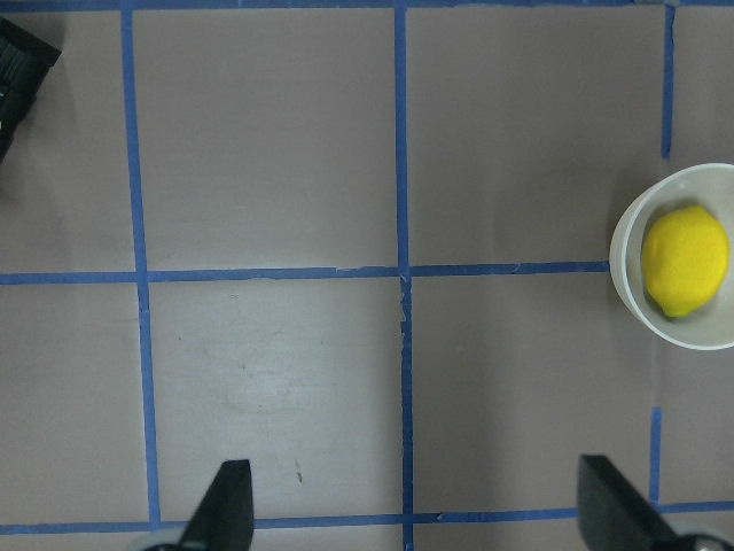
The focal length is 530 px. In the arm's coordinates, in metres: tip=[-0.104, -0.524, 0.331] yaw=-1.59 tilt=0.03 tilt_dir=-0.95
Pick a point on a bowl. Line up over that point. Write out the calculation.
Bowl: pixel (702, 184)
Going straight down, the gripper lands at: (374, 308)
Error right in the image ≈ 0.282 m
Error up in the image ≈ 0.109 m
Image right, in the arm's axes = (cos(yaw), sin(yaw)) = (cos(-1.59), sin(-1.59)) = (-0.019, -1.000)
Image up, in the arm's axes = (-sin(yaw), cos(yaw)) = (1.000, -0.019)
Move = error right × image right + error up × image up = 0.282 × (-0.019, -1.000) + 0.109 × (1.000, -0.019) = (0.104, -0.284) m
Target = tip + move = (-0.104, -0.524) + (0.104, -0.284) = (0.000, -0.808) m
Length of the move = √(0.104² + (-0.284)²) = 0.302 m
Lined up already (within 0.02 m)? 0.302 ≥ 0.02, so no
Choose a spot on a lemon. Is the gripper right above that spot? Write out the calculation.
Lemon: pixel (686, 241)
Going straight down, the gripper lands at: (374, 308)
Error right in the image ≈ 0.260 m
Error up in the image ≈ 0.061 m
Image right, in the arm's axes = (cos(yaw), sin(yaw)) = (cos(-1.59), sin(-1.59)) = (-0.019, -1.000)
Image up, in the arm's axes = (-sin(yaw), cos(yaw)) = (1.000, -0.019)
Move = error right × image right + error up × image up = 0.260 × (-0.019, -1.000) + 0.061 × (1.000, -0.019) = (0.056, -0.261) m
Target = tip + move = (-0.104, -0.524) + (0.056, -0.261) = (-0.048, -0.785) m
Length of the move = √(0.056² + (-0.261)²) = 0.267 m
Lined up (within 0.02 m)? 0.267 ≥ 0.02, so no
